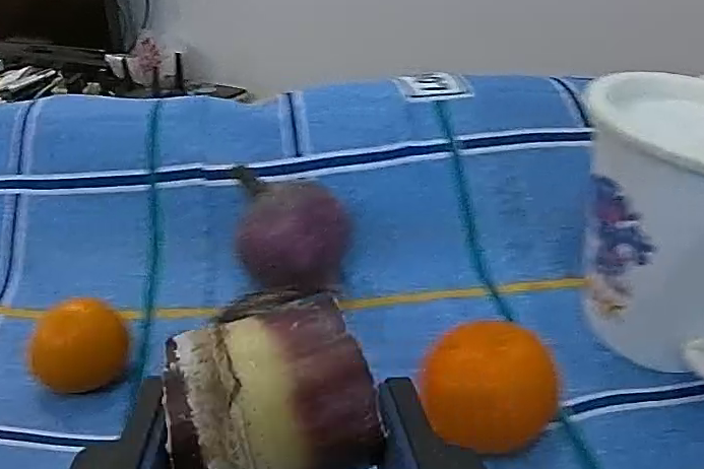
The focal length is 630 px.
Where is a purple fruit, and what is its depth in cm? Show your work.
Position in the image: (296, 223)
Edge pixels: (238, 226), (350, 233)
Span in the image = sqrt((350 - 238)^2 + (233 - 226)^2) = 112 px
Real span: about 4.8 cm
Distance from the camera = focal length * real span / span in the image = 630 * 4.8 / 112 = 27.0 cm
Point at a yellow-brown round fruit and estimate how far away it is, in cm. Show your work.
Position in the image: (81, 342)
Edge pixels: (78, 298), (78, 393)
Span in the image = 393 - 298 = 95 px
Real span: about 3.7 cm
Distance from the camera = focal length * real span / span in the image = 630 * 3.7 / 95 = 24.5 cm
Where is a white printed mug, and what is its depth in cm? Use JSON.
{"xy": [702, 173], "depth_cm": 16.8}
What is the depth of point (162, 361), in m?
0.247
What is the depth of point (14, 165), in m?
0.329
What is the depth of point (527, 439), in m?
0.184
